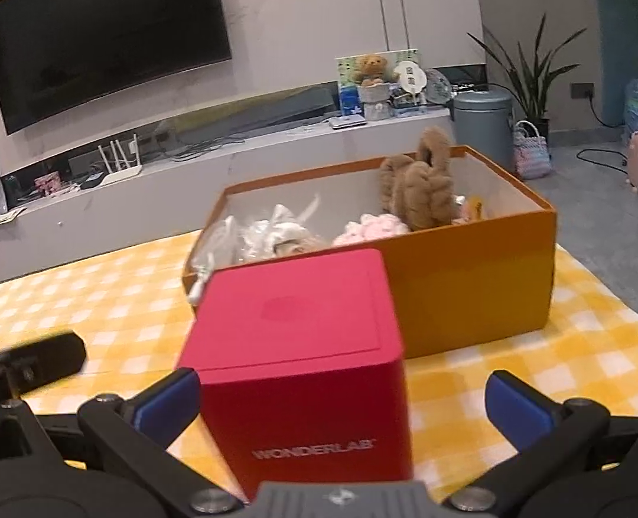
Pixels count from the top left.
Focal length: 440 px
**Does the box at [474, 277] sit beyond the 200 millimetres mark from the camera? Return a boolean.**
true

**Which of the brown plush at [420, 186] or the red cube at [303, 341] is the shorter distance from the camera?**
the red cube

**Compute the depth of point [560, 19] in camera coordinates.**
1753 millimetres

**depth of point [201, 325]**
244 millimetres

